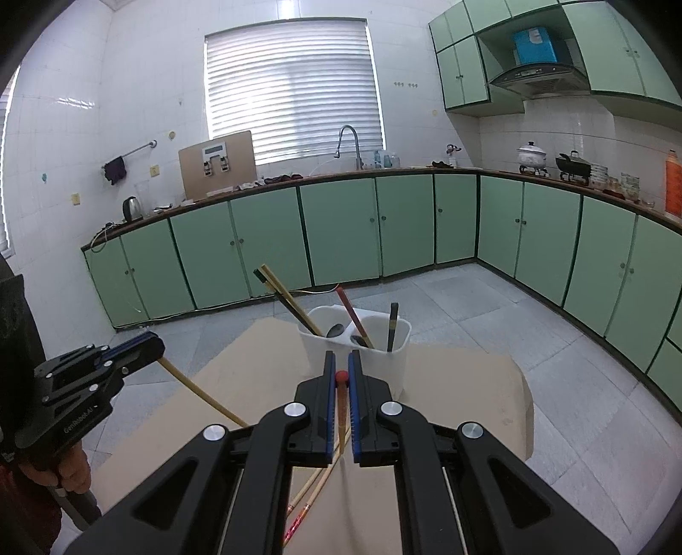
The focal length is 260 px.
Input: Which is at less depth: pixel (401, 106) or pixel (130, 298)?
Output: pixel (130, 298)
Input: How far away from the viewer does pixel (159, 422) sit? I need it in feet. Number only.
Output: 1.1
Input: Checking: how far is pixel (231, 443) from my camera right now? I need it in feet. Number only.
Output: 0.2
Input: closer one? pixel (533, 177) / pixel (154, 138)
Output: pixel (533, 177)
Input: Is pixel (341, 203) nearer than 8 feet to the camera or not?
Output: yep
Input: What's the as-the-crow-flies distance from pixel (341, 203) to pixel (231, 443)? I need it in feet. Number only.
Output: 5.3
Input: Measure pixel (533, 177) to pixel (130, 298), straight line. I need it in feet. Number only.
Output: 9.6
